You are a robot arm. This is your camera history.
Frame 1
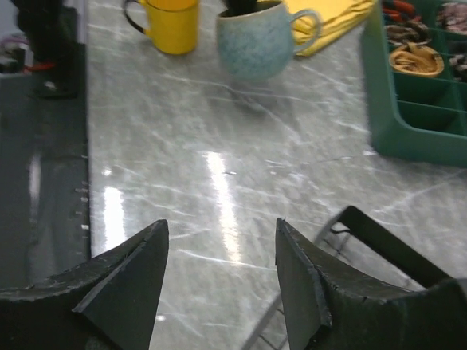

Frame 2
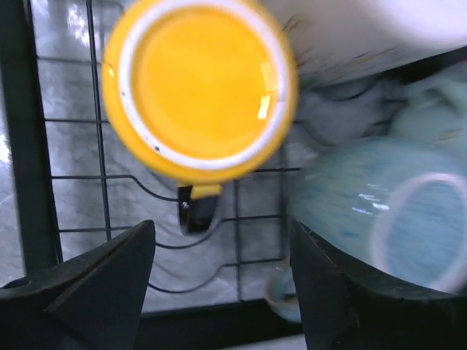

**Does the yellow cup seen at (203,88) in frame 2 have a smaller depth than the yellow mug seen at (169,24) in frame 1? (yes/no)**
yes

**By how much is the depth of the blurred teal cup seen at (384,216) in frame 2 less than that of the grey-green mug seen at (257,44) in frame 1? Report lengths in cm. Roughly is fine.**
24 cm

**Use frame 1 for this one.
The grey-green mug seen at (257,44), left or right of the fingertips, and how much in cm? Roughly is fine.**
right 4 cm

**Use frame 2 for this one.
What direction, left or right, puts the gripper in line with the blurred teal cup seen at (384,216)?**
right

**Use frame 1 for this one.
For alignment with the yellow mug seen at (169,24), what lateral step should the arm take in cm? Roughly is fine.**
left 10 cm

